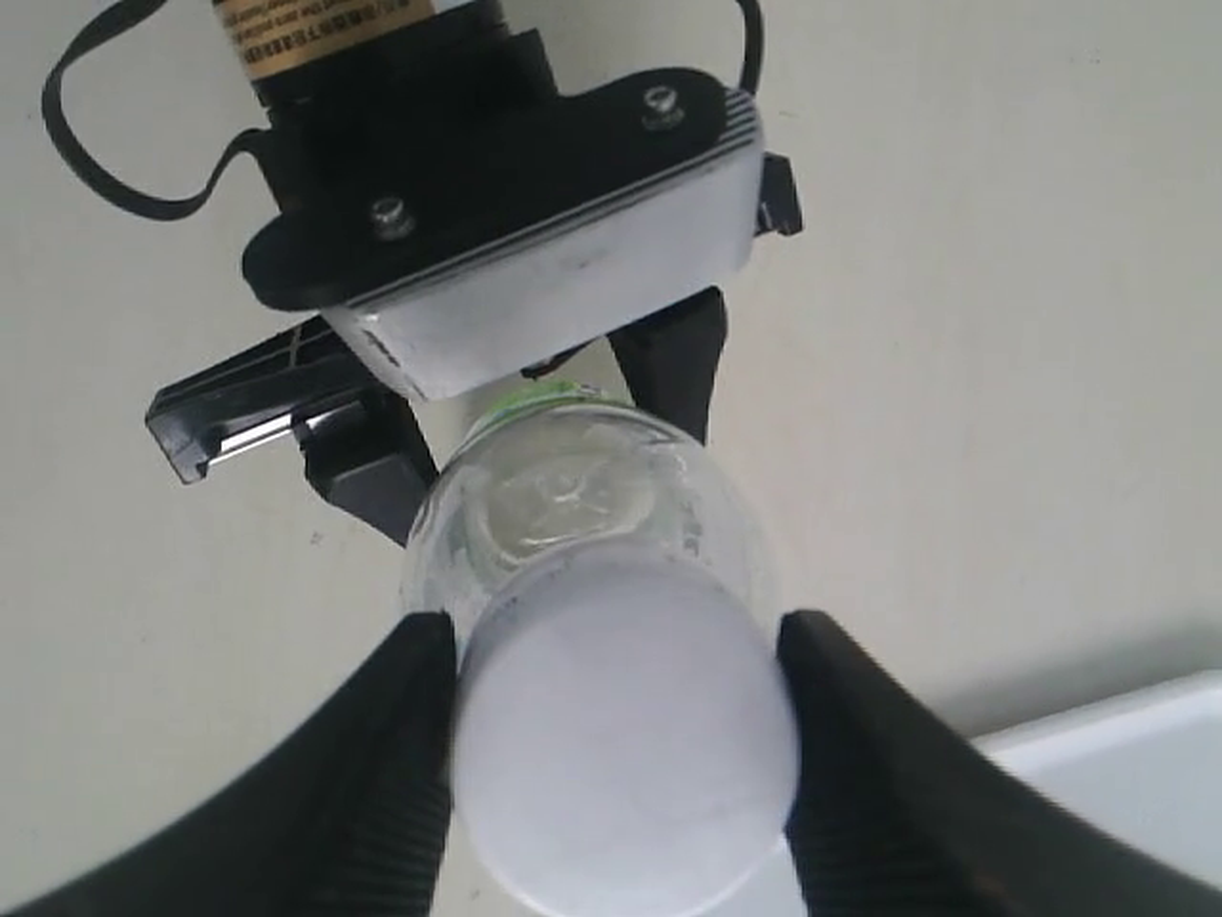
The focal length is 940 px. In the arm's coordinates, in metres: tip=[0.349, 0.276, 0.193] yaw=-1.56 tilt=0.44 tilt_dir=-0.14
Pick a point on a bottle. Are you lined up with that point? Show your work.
Bottle: pixel (592, 554)
Spot straight below the gripper: (619, 693)
Gap right in the image ~ -0.005 m
Gap up in the image ~ 0.018 m
Image right, in the arm's axes = (cos(yaw), sin(yaw)) = (cos(-1.56), sin(-1.56)) = (0.011, -1.000)
Image up, in the arm's axes = (-sin(yaw), cos(yaw)) = (1.000, 0.011)
Move = gap right * image right + gap up * image up = -0.005 * (0.011, -1.000) + 0.018 * (1.000, 0.011) = (0.018, 0.005) m
Goal = tip + move = (0.349, 0.276) + (0.018, 0.005) = (0.367, 0.281) m
Distance to move = sqrt(0.018**2 + 0.005**2) = 0.019 m
Lined up (within 0.02 m)? 0.019 < 0.02, so yes
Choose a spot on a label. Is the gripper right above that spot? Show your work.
Label: pixel (277, 37)
Spot straight below the gripper: (619, 693)
Gap right in the image ~ -0.059 m
Gap up in the image ~ 0.107 m
Image right, in the arm's axes = (cos(yaw), sin(yaw)) = (cos(-1.56), sin(-1.56)) = (0.011, -1.000)
Image up, in the arm's axes = (-sin(yaw), cos(yaw)) = (1.000, 0.011)
Move = gap right * image right + gap up * image up = -0.059 * (0.011, -1.000) + 0.107 * (1.000, 0.011) = (0.106, 0.060) m
Goal = tip + move = (0.349, 0.276) + (0.106, 0.060) = (0.455, 0.336) m
Distance to move = sqrt(0.106**2 + 0.060**2) = 0.122 m
Lined up (within 0.02 m)? 0.122 >= 0.02, so no
